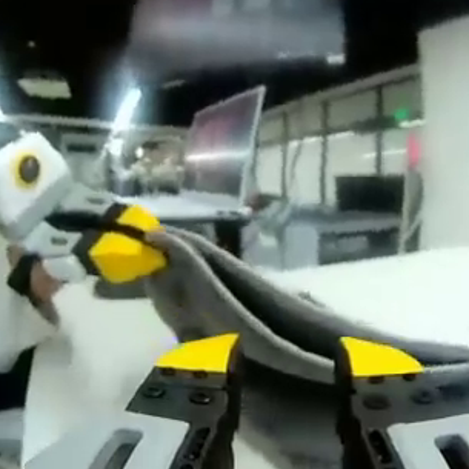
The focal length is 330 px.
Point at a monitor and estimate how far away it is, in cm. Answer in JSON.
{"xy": [219, 157], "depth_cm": 70.7}
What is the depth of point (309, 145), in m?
4.95
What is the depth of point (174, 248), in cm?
18.1
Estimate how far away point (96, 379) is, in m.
0.21
